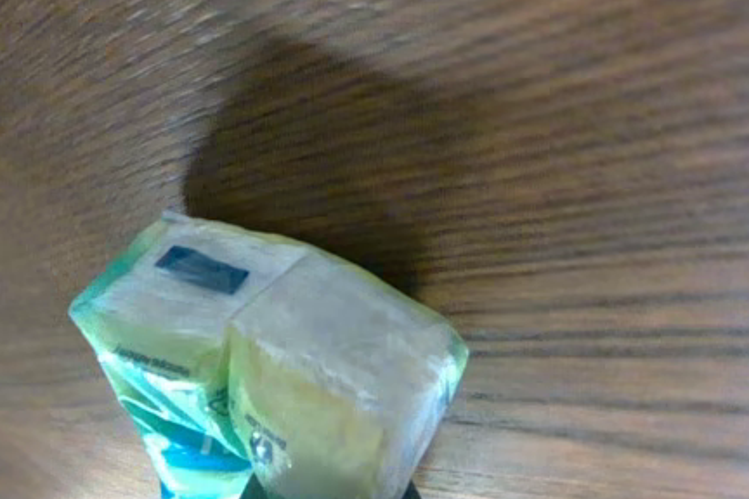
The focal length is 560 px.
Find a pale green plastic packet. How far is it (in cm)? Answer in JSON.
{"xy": [271, 356], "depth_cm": 6.5}
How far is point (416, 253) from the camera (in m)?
0.077
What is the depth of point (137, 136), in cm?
8.3
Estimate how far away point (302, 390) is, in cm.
6.4
